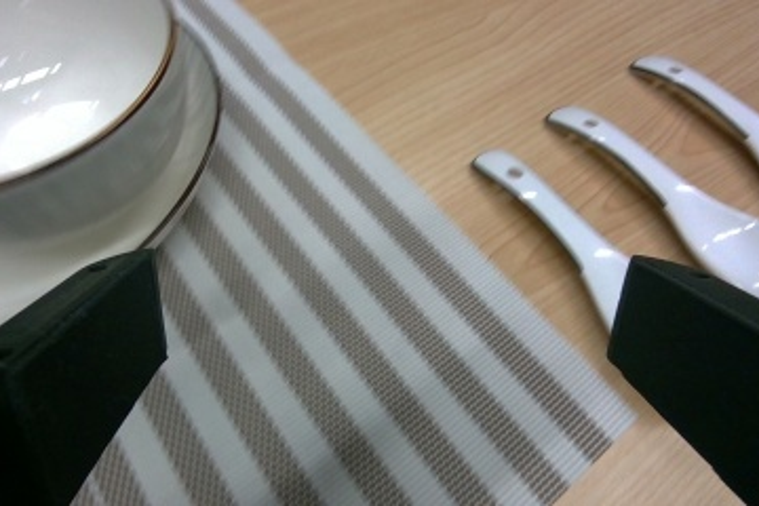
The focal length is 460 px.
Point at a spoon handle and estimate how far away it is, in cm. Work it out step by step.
Position in the image: (574, 121)
Opposite edges: (561, 110), (676, 191)
Size in the image = √((676 − 561)² + (191 − 110)²) = 141 px
Physical size ≈ 6.3 cm
Distance from the camera = focal length × physical size / size in the image = 460 × 6.3 / 141 = 20.6 cm
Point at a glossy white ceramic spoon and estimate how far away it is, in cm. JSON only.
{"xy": [601, 262], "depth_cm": 17.7}
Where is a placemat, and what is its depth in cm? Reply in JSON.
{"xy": [370, 380], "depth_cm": 16.5}
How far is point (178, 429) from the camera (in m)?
0.155
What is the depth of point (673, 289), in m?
0.074
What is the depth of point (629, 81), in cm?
24.4
